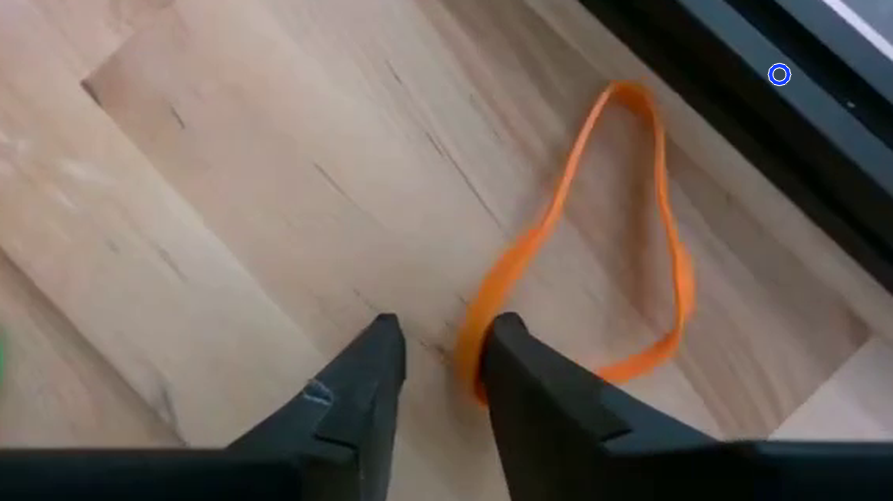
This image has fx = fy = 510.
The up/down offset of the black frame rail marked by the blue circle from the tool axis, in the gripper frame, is 5 centimetres up.
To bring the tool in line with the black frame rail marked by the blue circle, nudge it right.
